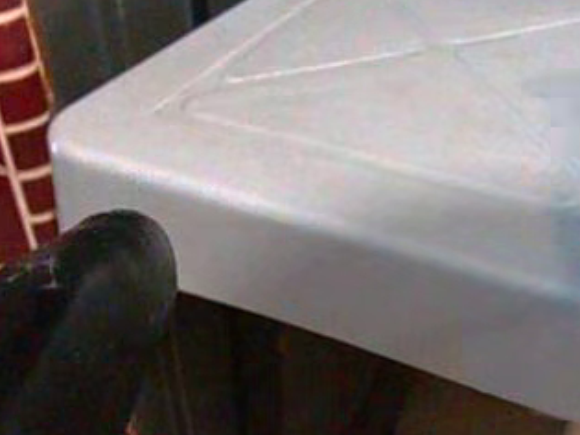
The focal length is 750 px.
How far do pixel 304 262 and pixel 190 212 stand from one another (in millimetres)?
37

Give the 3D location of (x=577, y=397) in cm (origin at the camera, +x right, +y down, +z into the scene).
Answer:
(7.4, 4.6, 19.0)

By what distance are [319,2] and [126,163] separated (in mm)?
152

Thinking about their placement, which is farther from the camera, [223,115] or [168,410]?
[168,410]

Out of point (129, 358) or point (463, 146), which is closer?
point (129, 358)

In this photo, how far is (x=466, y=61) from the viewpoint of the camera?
28.8 centimetres

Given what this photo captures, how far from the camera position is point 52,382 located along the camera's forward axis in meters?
0.071

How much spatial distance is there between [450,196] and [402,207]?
0.049 ft

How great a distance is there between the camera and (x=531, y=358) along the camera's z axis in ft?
0.623

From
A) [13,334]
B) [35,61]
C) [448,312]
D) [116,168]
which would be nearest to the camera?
[13,334]

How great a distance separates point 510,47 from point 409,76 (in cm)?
5.4

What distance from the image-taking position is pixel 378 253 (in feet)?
0.645

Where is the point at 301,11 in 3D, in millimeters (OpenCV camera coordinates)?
(6, -89, 329)

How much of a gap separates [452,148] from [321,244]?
5.8 cm

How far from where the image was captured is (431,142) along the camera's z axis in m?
0.234

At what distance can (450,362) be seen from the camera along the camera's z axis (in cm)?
20.3

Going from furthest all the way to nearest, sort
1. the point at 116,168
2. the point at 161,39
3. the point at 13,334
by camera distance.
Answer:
the point at 161,39 > the point at 116,168 > the point at 13,334

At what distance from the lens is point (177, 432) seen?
439 millimetres

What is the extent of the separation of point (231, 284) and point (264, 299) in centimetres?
1.1

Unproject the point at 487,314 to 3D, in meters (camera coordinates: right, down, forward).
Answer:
(0.051, 0.024, 0.190)

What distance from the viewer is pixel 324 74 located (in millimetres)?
275

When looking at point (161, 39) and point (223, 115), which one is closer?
point (223, 115)

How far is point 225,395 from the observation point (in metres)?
0.497
